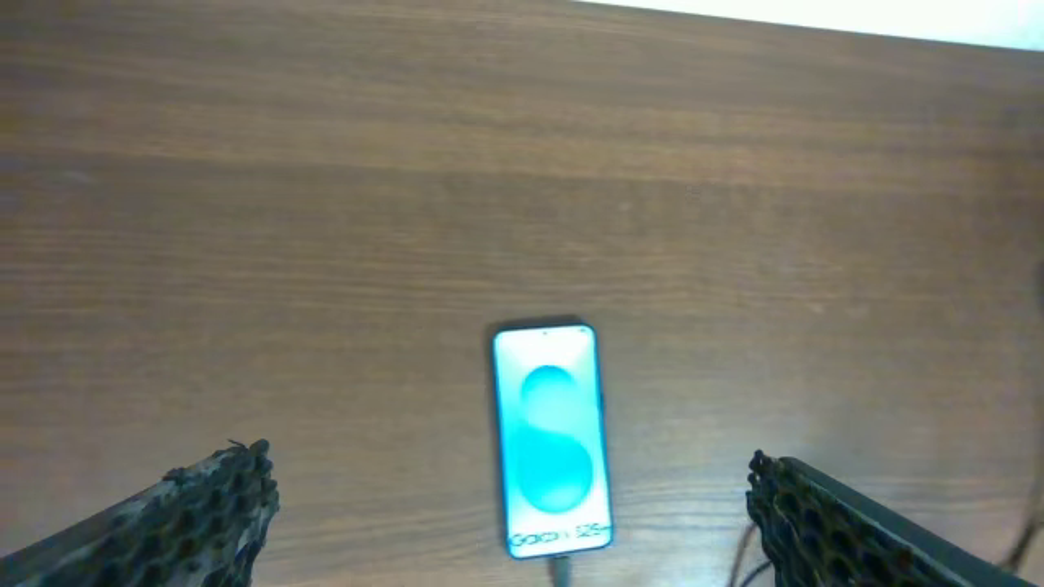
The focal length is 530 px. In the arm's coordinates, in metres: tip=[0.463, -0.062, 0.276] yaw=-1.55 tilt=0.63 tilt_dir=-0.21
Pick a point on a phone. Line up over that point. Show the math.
Phone: at (545, 356)
Where the gripper would land: (453, 403)
Gap right in the picture ≈ 0.065 m
Gap up in the picture ≈ 0.034 m
Picture right, in the arm's axes = (cos(yaw), sin(yaw)) = (cos(-1.55), sin(-1.55)) = (0.021, -1.000)
Picture up, in the arm's axes = (-sin(yaw), cos(yaw)) = (1.000, 0.021)
Move = gap right × picture right + gap up × picture up = 0.065 × (0.021, -1.000) + 0.034 × (1.000, 0.021) = (0.035, -0.064) m
Goal = tip + move = (0.463, -0.062) + (0.035, -0.064) = (0.498, -0.126) m
Distance to move = √(0.035² + (-0.064)²) = 0.073 m
Lined up to begin with (within 0.02 m)? 0.073 ≥ 0.02, so no
